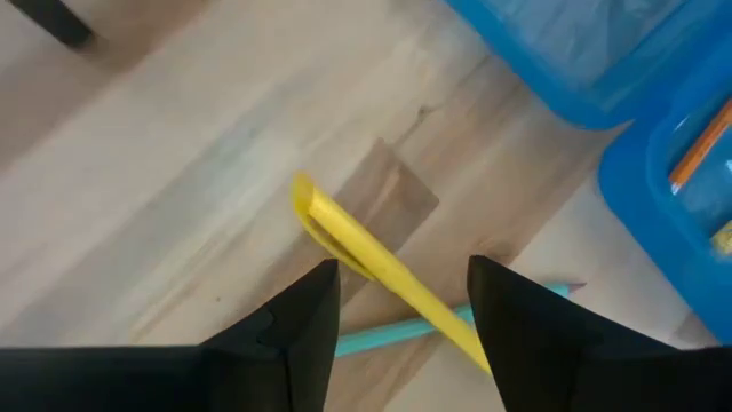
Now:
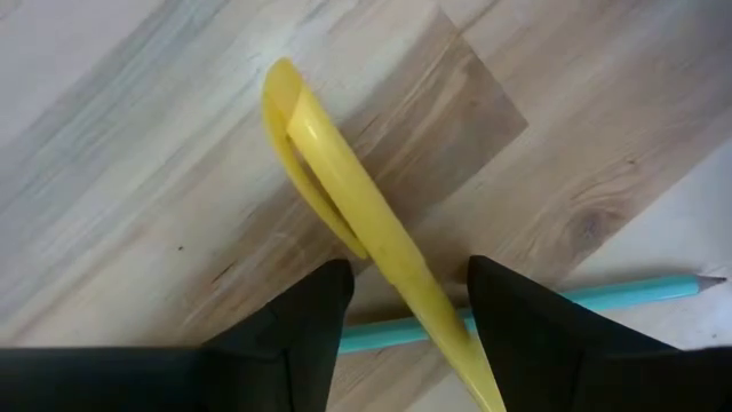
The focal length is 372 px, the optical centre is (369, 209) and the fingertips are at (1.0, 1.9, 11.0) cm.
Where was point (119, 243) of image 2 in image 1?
[174, 299]
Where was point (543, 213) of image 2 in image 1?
[459, 255]
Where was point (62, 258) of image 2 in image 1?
[135, 313]
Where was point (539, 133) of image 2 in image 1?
[448, 206]
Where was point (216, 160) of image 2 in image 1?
[242, 241]
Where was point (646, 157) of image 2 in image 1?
[518, 217]
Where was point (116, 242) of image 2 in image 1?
[172, 299]
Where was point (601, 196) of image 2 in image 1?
[493, 243]
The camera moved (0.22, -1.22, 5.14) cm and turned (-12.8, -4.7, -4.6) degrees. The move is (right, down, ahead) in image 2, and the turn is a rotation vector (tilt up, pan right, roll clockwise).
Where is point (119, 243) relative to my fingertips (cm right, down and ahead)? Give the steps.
In image 1: (174, 299)
Lens distortion: small
Without the rotation = (174, 299) rotated by (12.8, 4.7, 4.6) degrees = (212, 199)
Shift in x = 212 - 119 = 93 px
Pixels from centre = 212 - 369 = -157 px
Depth = (focal length · move right - pixels from centre · move ahead) / shift = (372 · 0.22 - (-157) · 5.14) / 93 = (81.84 - (-806.98)) / 93 = 888.82 / 93 = 9.6 cm
Right of the camera = (x - centre x) · depth / focal length = (119 - 369) · 9.6 / 372 = -6.5 cm
Down from the camera = (y - centre y) · depth / focal length = (243 - 209) · 9.6 / 372 = 0.9 cm
From the fingertips = (right, down, depth) - fingertips = (-6.5, 0.9, 9.6) - (1.0, 1.9, 11.0) = (-7.5, -1.0, -1.4) cm
If I closed now, would that point be between the fingertips? no
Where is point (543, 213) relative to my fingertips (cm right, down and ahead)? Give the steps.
In image 1: (459, 255)
Lens distortion: small
Without the rotation = (459, 255) rotated by (12.8, 4.7, 4.6) degrees = (491, 180)
Shift in x = 491 - 543 = -52 px
Pixels from centre = 491 - 369 = 122 px
Depth = (focal length · move right - pixels from centre · move ahead) / shift = (372 · 0.22 - 122 · 5.14) / (-52) = (81.84 - 627.08) / (-52) = -545.24 / (-52) = 10.5 cm
Right of the camera = (x - centre x) · depth / focal length = (543 - 369) · 10.5 / 372 = 4.9 cm
Down from the camera = (y - centre y) · depth / focal length = (213 - 209) · 10.5 / 372 = 0.1 cm
From the fingertips = (right, down, depth) - fingertips = (4.9, 0.1, 10.5) - (1.0, 1.9, 11.0) = (3.9, -1.8, -0.5) cm
If I closed now, would that point be between the fingertips? no
